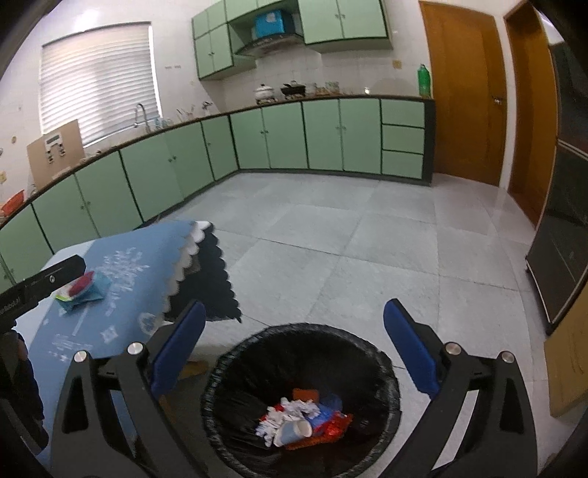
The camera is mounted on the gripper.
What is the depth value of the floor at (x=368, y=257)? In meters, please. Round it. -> About 1.02m.
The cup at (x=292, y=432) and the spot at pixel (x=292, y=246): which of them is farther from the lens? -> The spot at pixel (x=292, y=246).
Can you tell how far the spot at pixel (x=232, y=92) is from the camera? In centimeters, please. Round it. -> About 250cm.
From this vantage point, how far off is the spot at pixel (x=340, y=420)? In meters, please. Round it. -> About 0.37m.
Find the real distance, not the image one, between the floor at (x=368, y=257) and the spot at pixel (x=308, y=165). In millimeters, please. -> About 1370mm.
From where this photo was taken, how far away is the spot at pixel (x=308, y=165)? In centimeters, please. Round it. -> About 210cm.
